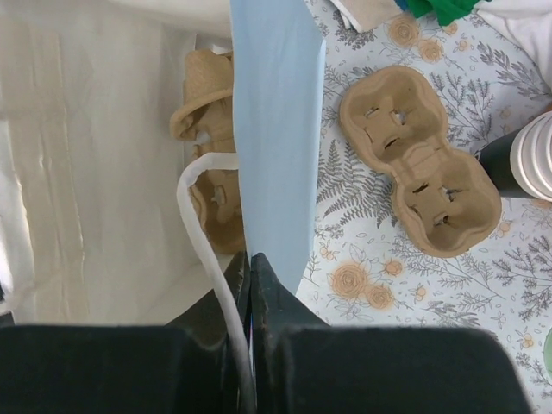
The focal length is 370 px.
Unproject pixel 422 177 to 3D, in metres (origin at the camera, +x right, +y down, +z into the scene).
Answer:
(0.157, -0.032, 0.412)

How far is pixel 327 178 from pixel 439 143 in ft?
0.421

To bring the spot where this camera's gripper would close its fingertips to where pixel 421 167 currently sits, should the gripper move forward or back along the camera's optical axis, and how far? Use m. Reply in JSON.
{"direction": "forward", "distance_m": 0.263}

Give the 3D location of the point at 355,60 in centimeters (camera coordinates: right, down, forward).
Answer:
(9.7, -18.0, 46.7)

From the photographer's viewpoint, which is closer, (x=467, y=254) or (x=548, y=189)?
(x=548, y=189)

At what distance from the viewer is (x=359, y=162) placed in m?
0.463

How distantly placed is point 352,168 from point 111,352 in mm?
447

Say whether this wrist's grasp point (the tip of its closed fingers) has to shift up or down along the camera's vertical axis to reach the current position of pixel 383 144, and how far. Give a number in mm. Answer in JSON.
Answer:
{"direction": "up", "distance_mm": 94}

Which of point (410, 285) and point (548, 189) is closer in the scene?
point (548, 189)

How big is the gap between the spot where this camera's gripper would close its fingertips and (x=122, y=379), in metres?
0.119

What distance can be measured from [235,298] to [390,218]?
1.303 feet

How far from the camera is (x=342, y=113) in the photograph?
1.347 ft

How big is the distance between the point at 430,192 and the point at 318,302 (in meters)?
0.186

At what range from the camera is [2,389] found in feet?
0.096

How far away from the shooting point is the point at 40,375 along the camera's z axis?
3.0 centimetres

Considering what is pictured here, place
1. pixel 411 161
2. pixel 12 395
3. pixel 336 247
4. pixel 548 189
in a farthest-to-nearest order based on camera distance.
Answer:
1. pixel 336 247
2. pixel 411 161
3. pixel 548 189
4. pixel 12 395

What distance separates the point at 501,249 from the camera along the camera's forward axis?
0.472 meters

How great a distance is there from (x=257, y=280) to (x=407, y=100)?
0.388 m

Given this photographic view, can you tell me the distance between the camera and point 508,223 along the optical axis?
47.4cm

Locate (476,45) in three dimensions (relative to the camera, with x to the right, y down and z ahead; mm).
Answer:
(249, -201, 479)

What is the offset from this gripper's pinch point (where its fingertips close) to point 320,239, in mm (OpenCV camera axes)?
(63, 19, 307)

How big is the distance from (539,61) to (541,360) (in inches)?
14.39

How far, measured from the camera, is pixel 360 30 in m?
0.454

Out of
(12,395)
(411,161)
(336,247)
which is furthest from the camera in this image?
(336,247)

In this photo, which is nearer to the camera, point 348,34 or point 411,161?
point 411,161

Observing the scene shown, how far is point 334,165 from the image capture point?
1.510 ft

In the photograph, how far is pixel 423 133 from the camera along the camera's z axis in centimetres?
43.5
